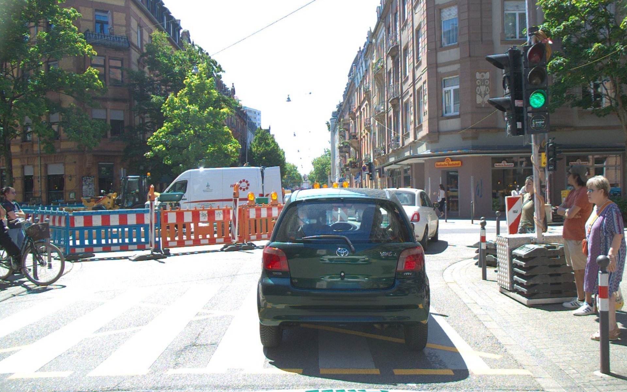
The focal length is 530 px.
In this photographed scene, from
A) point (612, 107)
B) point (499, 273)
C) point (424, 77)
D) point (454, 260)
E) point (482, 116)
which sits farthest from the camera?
point (424, 77)

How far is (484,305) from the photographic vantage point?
6949 millimetres

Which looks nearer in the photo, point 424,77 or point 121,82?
point 424,77

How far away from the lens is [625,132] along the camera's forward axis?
2204cm

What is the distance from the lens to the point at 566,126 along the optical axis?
27109mm

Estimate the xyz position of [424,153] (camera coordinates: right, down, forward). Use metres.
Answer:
(5.85, -2.12, 27.78)

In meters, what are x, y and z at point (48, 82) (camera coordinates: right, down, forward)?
(-16.47, -6.74, 33.05)

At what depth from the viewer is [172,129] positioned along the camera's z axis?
3282cm

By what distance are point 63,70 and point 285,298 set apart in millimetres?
33302

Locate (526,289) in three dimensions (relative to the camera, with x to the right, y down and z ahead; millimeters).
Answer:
(2868, 1205, 7081)

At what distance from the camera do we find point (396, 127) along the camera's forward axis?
40220mm

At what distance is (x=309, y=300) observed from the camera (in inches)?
177

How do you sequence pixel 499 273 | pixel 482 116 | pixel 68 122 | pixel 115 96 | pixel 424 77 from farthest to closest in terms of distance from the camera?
1. pixel 115 96
2. pixel 68 122
3. pixel 424 77
4. pixel 482 116
5. pixel 499 273

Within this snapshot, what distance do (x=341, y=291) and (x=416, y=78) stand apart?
29.4m

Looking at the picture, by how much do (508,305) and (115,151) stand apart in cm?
3643

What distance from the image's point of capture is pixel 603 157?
3176 centimetres

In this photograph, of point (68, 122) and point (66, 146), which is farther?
point (66, 146)

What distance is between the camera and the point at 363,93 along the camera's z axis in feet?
206

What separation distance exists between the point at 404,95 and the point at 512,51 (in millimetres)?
29509

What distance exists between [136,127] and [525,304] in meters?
38.7

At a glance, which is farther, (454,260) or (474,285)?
(454,260)

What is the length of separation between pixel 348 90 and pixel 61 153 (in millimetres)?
47865

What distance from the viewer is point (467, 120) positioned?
27.2 metres
